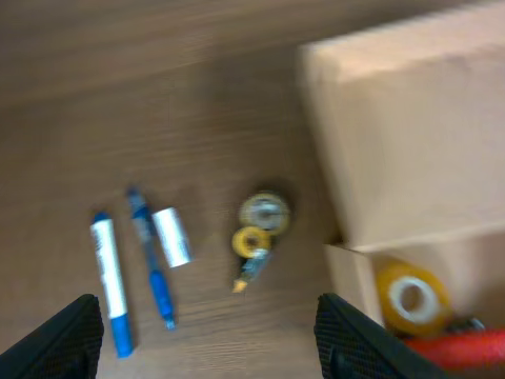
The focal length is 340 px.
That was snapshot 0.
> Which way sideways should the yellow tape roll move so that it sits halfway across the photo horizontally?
left
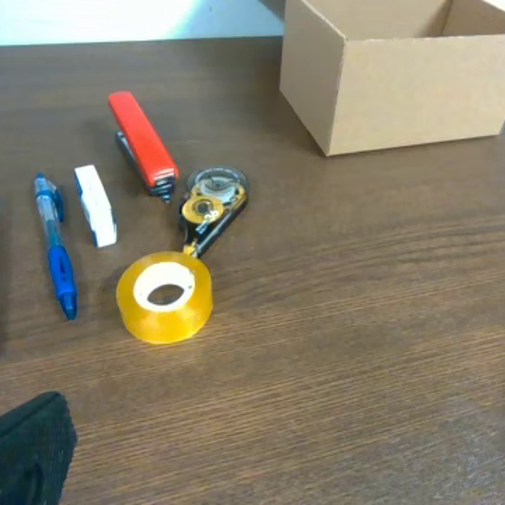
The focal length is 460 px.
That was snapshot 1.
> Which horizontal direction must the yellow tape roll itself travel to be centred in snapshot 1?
right
